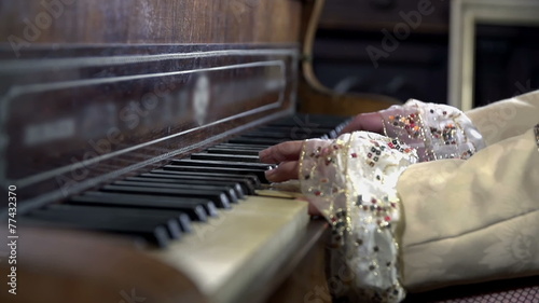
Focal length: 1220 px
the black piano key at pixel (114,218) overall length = 9.7 cm
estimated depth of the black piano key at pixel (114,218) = 79.9 cm
